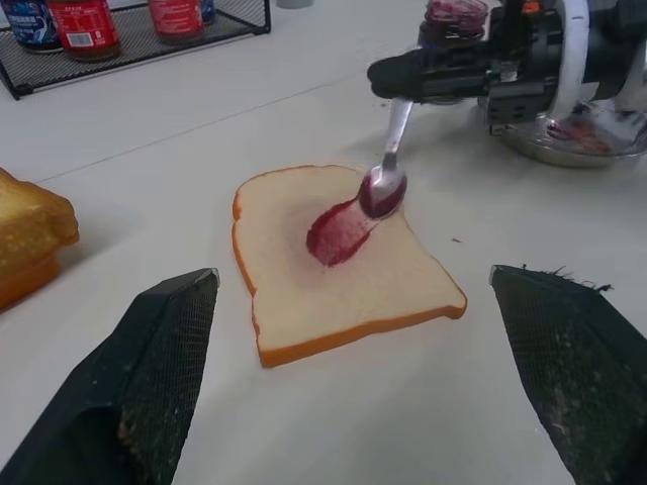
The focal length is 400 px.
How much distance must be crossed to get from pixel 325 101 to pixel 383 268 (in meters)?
0.22

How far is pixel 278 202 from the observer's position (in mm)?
253

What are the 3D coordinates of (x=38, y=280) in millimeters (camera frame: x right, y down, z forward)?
(-151, 18, 210)

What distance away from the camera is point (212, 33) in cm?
50.2

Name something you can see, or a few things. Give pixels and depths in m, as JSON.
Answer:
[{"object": "spoon", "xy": [385, 180], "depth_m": 0.244}, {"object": "bread slice", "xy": [334, 263], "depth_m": 0.222}]

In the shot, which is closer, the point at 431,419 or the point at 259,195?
the point at 431,419

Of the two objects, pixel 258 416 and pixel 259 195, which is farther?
pixel 259 195

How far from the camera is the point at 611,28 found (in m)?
0.19

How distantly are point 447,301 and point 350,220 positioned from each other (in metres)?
0.08

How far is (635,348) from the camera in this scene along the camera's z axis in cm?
6.2

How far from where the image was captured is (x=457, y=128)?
1.132 feet

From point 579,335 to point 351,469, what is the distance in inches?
4.48

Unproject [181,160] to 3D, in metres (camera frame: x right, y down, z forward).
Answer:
(-0.107, -0.066, 0.303)

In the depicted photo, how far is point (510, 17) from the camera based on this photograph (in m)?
0.21

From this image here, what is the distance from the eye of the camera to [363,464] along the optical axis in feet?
0.50

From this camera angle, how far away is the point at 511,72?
0.699ft

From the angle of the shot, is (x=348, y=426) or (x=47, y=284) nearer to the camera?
(x=348, y=426)

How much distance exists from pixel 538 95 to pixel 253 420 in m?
0.22
